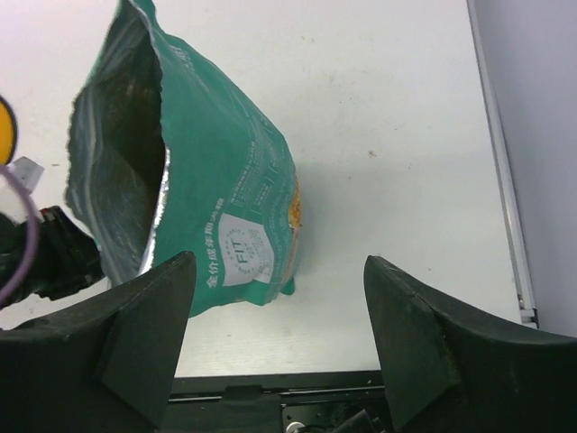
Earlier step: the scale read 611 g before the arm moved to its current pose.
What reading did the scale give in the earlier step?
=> 611 g
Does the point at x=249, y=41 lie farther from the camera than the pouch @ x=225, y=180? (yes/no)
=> Yes.
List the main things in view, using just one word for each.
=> Bag, table, gripper
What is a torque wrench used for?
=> It is used to tighten a bolt or nut to a set torque.
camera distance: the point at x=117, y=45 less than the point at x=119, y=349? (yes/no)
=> No.
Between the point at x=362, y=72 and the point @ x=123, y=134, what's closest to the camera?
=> the point @ x=123, y=134
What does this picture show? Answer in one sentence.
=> An open green bag with a pale label stands on a white surface in front of two black gripper fingers, with some dark objects at the left edge.
